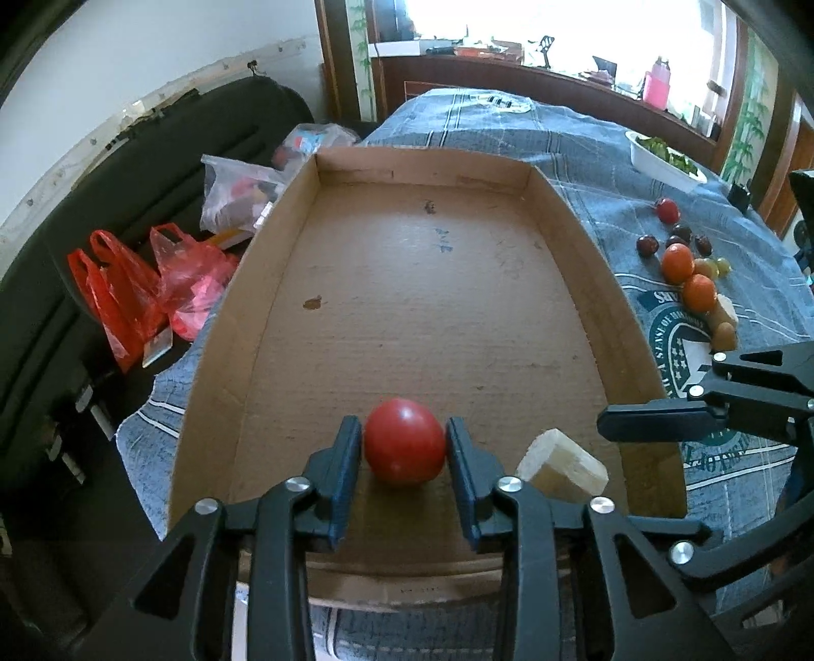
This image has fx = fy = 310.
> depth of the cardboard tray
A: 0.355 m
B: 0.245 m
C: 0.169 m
C: 0.169 m
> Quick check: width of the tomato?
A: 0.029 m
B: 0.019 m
A: 0.029 m
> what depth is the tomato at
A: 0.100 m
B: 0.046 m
A: 0.100 m
